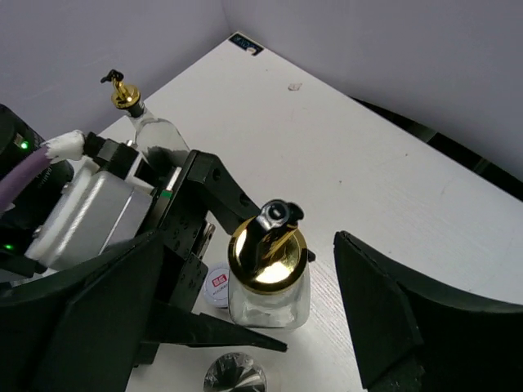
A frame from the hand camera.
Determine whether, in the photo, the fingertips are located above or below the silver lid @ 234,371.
above

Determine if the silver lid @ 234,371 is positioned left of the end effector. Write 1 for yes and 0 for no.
1

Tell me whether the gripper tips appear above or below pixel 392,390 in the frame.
above

